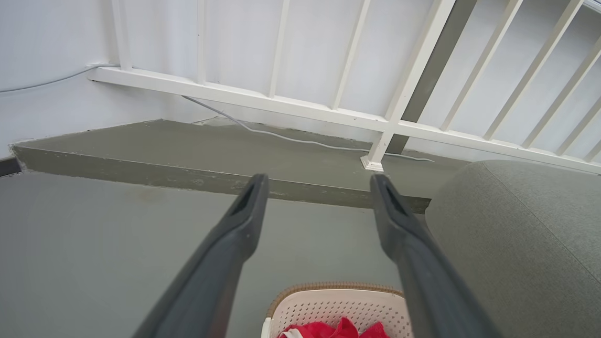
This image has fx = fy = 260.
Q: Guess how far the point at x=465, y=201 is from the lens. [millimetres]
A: 551
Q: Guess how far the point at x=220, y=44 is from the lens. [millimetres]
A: 844
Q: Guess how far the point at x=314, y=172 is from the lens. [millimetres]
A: 801
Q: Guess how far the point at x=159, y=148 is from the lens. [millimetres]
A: 733
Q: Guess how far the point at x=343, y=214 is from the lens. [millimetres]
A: 778
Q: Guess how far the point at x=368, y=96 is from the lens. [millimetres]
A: 994
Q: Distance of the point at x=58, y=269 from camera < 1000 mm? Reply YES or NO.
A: YES
